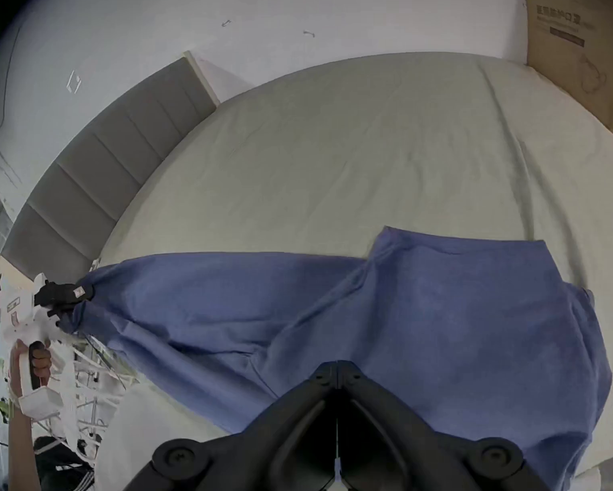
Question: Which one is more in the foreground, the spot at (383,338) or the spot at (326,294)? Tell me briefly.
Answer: Looks like the spot at (383,338).

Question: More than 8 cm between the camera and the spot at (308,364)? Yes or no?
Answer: yes

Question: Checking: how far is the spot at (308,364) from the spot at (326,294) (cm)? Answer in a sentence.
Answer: They're about 5.7 cm apart.

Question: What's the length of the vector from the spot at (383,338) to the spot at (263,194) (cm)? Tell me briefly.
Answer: Around 23.8 cm, point to point.

